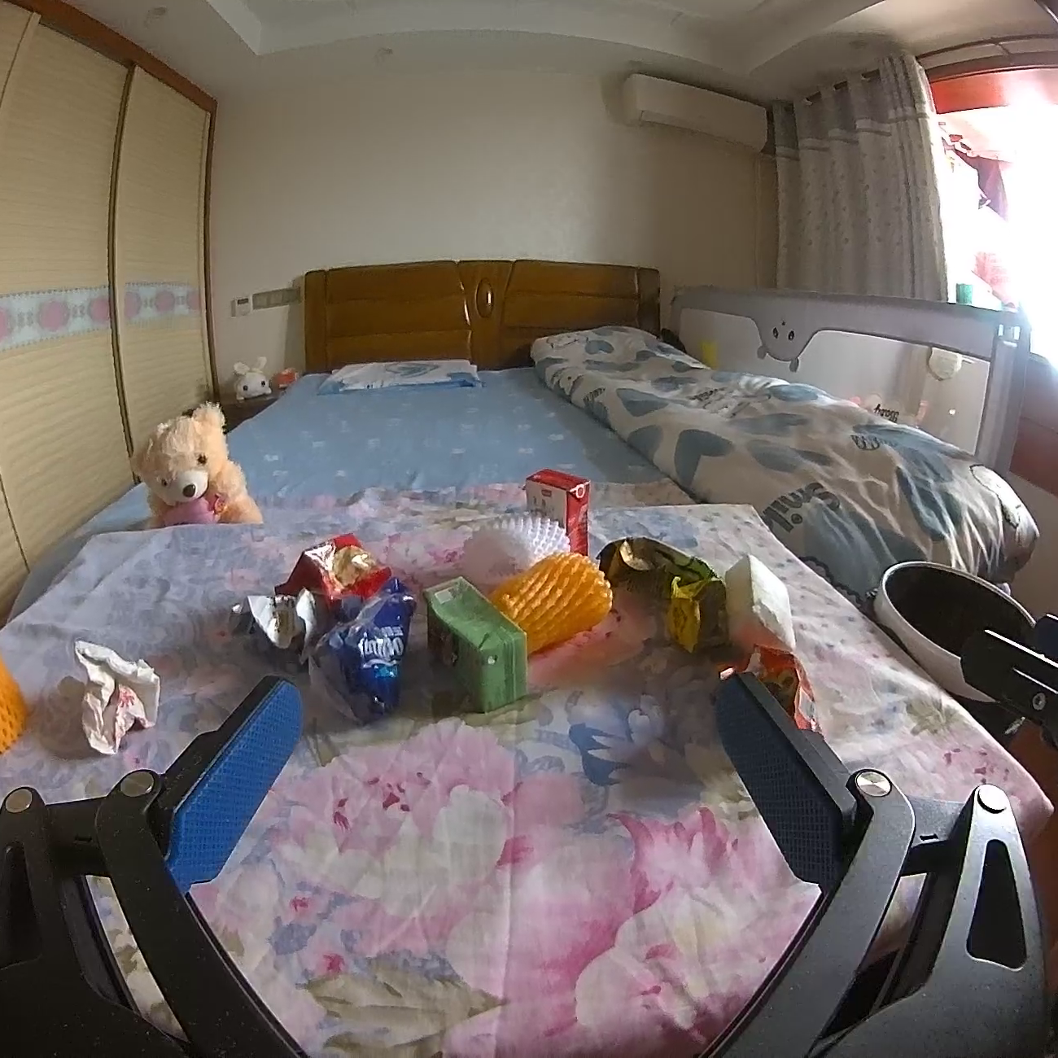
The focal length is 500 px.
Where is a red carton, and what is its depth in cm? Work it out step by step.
Pixel: (560, 505)
Edges: (531, 511), (588, 512)
Size in the image = sqrt((588 - 531)^2 + (512 - 511)^2) = 57 px
Physical size: about 5.0 cm
Depth = focal length * physical size / size in the image = 500 * 5.0 / 57 = 43.9 cm
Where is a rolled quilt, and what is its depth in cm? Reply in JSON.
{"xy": [798, 455], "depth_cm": 72.9}
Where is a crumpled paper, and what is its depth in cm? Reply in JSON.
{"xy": [110, 691], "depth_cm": 23.7}
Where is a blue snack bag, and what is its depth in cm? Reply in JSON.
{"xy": [365, 654], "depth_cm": 27.0}
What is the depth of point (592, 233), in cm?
218.6
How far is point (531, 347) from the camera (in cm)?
226.9
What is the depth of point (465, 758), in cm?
25.7
